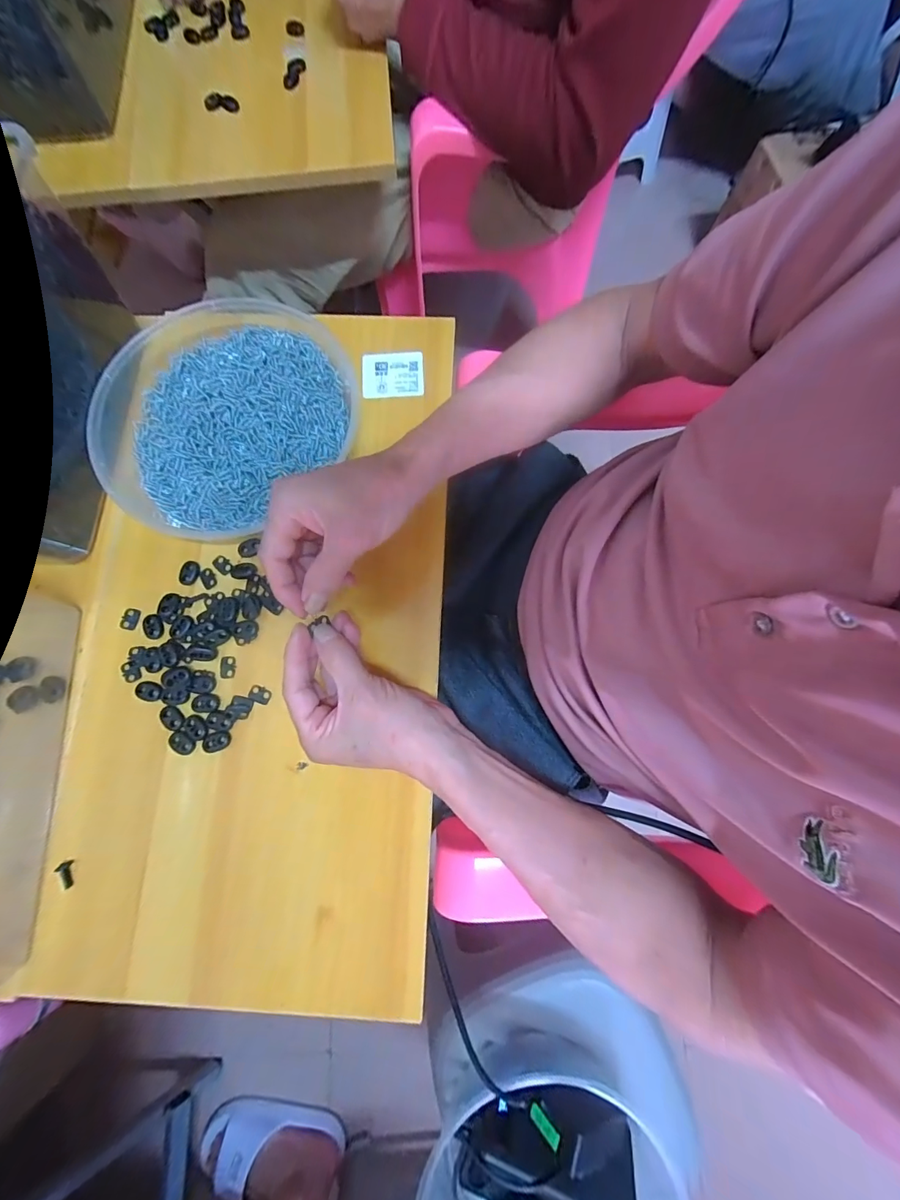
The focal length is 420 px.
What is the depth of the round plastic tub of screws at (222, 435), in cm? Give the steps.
Opposite edges: (86, 419), (357, 419)
Physical span ≈ 24.6 cm
Span in the image = 357 - 86 = 271 px
Depth = focal length · physical span / span in the image = 420 · 24.6 / 271 = 38.1 cm
